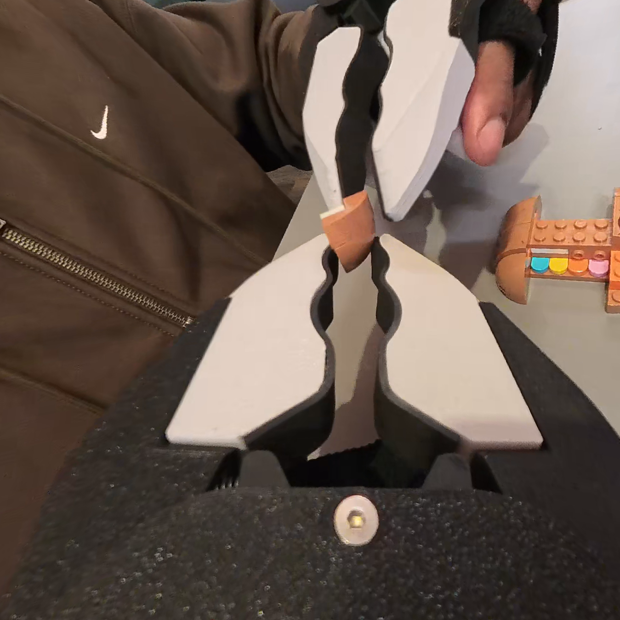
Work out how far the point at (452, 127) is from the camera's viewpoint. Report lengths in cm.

11 cm

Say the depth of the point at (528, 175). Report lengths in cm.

20 cm

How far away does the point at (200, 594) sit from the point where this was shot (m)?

0.05 m

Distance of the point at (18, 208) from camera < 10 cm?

No

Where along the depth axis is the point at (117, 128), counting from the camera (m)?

0.29 m

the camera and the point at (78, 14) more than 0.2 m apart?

Yes

